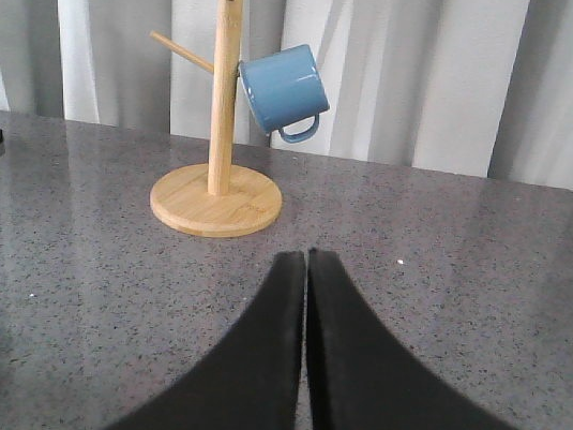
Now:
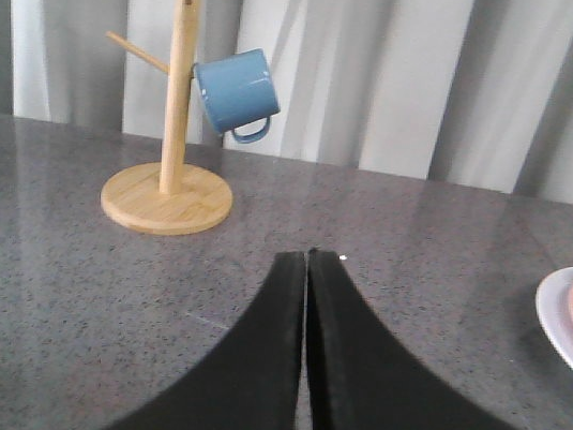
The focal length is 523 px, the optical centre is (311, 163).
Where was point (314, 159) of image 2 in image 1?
[365, 158]
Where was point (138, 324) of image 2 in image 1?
[190, 331]
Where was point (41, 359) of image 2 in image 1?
[91, 368]
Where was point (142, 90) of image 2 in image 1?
[189, 90]
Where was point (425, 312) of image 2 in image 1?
[495, 322]
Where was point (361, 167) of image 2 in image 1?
[415, 166]
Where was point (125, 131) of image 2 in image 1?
[173, 132]
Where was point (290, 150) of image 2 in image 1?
[340, 149]
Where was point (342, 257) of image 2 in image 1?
[398, 262]
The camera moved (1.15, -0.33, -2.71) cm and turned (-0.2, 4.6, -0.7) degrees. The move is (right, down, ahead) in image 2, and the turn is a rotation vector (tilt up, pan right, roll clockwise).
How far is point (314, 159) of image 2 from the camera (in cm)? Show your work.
In image 1: (365, 158)
Lens distortion: small
With the camera's turn undone = (365, 158) rotated by (0.2, -4.6, 0.7) degrees = (323, 157)
Shift in x = 323 - 314 = 9 px, too small to triangulate
Depth by eye ≈ 71.4 cm
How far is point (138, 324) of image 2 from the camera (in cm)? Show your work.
In image 1: (190, 331)
Lens distortion: small
With the camera's turn undone = (190, 331) rotated by (0.2, -4.6, 0.7) degrees = (143, 331)
Shift in y = 331 - 324 = 7 px, too small to triangulate
Depth by eye ≈ 39.5 cm
